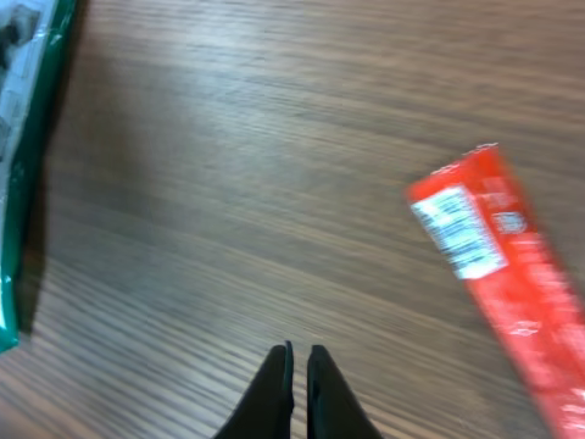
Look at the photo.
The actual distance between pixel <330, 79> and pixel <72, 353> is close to 8.5 in.
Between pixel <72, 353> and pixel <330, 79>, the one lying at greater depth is pixel <72, 353>.
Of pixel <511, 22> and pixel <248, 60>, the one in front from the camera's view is pixel <511, 22>.
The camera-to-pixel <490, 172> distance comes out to 5.5 in.
